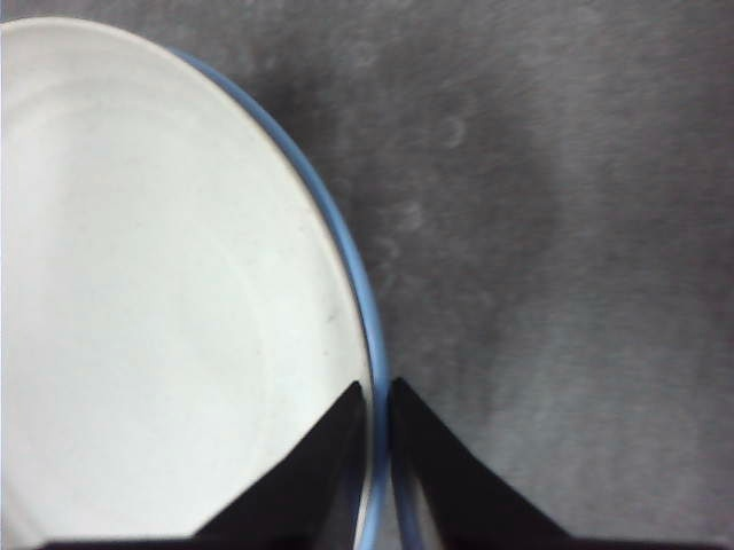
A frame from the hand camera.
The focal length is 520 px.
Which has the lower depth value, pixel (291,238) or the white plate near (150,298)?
pixel (291,238)

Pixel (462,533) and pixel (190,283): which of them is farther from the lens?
pixel (190,283)

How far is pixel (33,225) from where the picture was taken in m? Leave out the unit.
0.164

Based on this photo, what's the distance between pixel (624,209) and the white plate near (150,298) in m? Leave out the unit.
0.176

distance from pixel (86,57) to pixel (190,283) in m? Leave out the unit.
0.065

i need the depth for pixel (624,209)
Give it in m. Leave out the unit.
0.206

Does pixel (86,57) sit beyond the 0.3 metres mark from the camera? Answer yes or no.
no

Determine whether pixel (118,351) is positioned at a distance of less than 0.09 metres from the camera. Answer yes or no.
no

